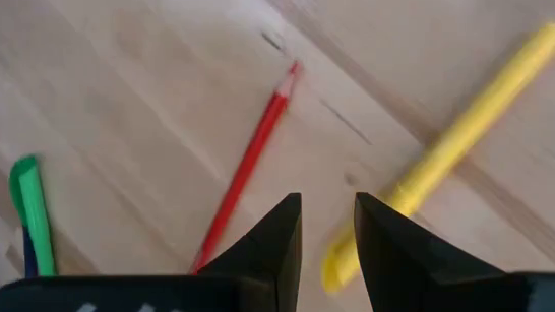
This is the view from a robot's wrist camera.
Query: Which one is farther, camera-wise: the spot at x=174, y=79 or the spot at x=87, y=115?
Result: The spot at x=87, y=115
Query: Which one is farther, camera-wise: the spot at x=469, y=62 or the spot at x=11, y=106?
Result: The spot at x=11, y=106
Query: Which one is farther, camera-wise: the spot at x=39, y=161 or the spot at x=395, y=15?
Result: The spot at x=39, y=161
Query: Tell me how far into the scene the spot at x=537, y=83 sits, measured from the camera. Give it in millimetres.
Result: 110 mm
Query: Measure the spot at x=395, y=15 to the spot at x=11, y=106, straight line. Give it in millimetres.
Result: 273 mm
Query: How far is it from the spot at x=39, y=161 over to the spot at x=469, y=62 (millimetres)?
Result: 284 mm
